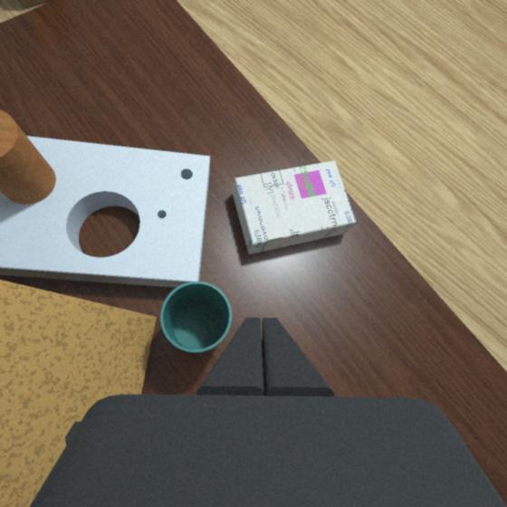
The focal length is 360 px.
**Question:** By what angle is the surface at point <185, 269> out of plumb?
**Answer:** 90 deg

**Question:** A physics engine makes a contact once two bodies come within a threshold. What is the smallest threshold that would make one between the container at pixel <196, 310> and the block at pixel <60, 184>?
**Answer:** 0.6cm

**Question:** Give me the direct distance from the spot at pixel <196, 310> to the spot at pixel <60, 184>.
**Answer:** 11.7cm

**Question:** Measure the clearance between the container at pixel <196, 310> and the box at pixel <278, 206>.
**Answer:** 4.1cm

